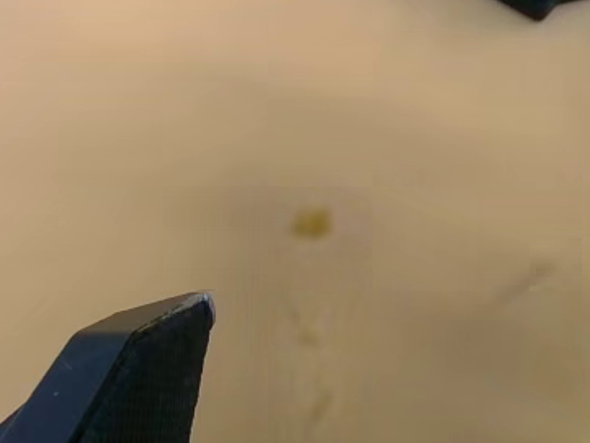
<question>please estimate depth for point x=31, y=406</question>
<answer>6.7 centimetres.</answer>
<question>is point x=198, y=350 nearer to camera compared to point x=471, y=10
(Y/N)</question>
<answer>Y.</answer>
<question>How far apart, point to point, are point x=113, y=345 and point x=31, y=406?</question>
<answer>1.1 centimetres.</answer>
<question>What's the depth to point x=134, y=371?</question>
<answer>7.4 centimetres.</answer>
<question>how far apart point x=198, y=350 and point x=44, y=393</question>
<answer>3.3 centimetres.</answer>
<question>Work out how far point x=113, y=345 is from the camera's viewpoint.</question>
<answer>7.4 centimetres.</answer>
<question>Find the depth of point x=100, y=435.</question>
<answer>6.6 centimetres.</answer>
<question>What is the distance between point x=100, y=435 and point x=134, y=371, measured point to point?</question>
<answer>0.9 centimetres.</answer>
